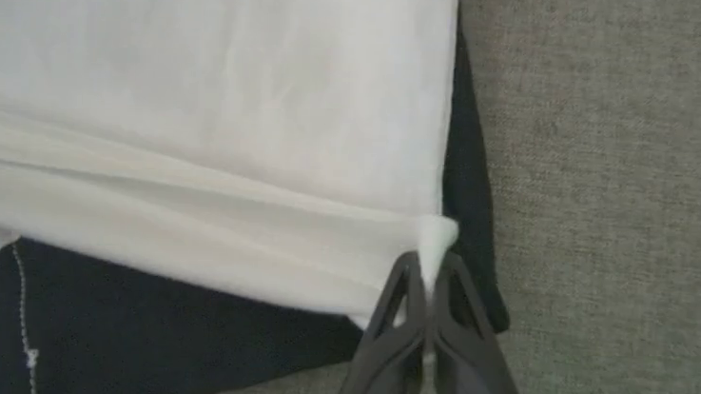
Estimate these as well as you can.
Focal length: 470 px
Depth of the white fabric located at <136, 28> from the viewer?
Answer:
The white fabric located at <136, 28> sits about 15.6 centimetres away.
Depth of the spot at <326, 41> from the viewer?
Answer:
The spot at <326, 41> sits about 14.0 centimetres away.
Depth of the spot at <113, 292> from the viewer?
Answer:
The spot at <113, 292> sits about 13.6 centimetres away.
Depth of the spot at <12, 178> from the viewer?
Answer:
The spot at <12, 178> sits about 14.8 centimetres away.
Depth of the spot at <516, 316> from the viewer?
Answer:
The spot at <516, 316> sits about 11.8 centimetres away.
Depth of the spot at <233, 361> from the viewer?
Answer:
The spot at <233, 361> sits about 13.0 centimetres away.
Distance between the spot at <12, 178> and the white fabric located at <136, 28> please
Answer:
They're about 5.6 centimetres apart.
